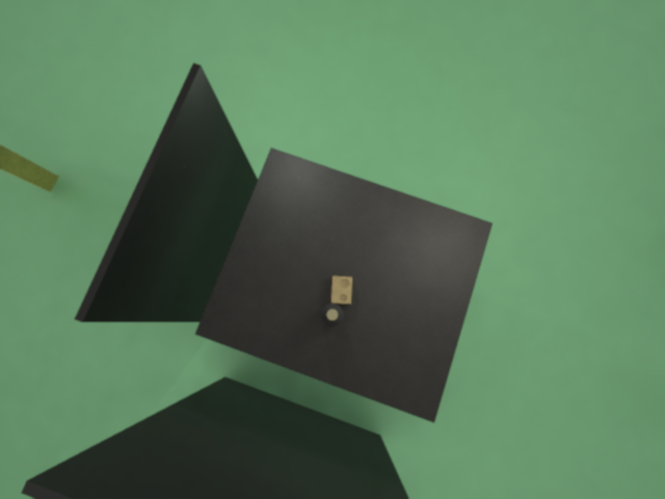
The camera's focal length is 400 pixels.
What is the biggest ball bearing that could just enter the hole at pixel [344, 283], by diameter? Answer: around 30 mm
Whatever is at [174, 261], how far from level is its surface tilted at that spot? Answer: around 90°
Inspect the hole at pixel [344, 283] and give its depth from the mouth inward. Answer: around 14 mm
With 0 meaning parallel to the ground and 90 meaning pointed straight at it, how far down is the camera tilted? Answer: around 80°
